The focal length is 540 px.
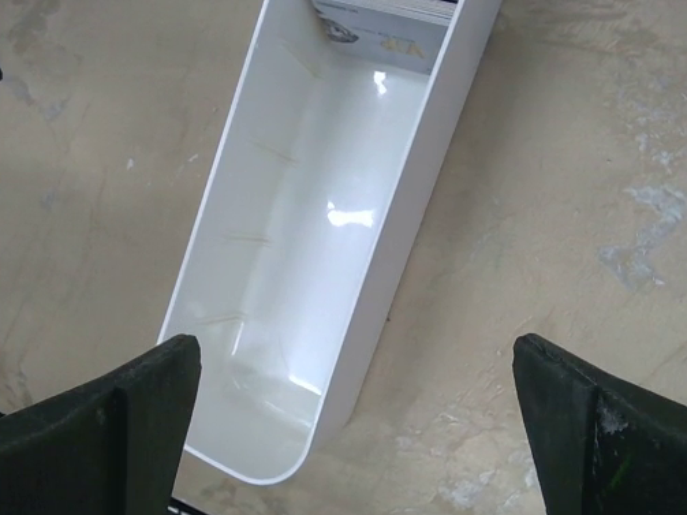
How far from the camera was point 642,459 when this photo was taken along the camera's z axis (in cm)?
7.9

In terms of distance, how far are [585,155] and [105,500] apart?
291mm

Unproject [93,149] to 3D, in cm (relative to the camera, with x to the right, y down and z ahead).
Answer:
(-18.9, -8.1, 41.5)

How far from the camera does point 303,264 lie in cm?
35.5

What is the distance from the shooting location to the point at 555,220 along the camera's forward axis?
0.998 feet

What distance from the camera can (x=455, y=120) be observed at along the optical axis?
317mm

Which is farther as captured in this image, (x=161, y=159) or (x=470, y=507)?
(x=161, y=159)

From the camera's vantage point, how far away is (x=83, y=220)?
417 mm

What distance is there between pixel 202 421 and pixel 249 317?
7.9cm

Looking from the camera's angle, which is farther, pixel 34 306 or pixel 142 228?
pixel 34 306

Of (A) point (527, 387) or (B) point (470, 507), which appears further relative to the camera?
(B) point (470, 507)

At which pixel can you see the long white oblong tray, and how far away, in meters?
[239, 213], 0.323 meters

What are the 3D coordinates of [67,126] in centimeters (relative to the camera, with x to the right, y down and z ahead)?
(-21.3, -10.1, 42.4)

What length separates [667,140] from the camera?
28.7 centimetres

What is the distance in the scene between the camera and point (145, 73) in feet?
1.31

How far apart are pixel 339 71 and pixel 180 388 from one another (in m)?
0.27

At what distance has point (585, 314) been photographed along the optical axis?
29.7 centimetres

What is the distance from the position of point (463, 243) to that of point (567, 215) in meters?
0.06
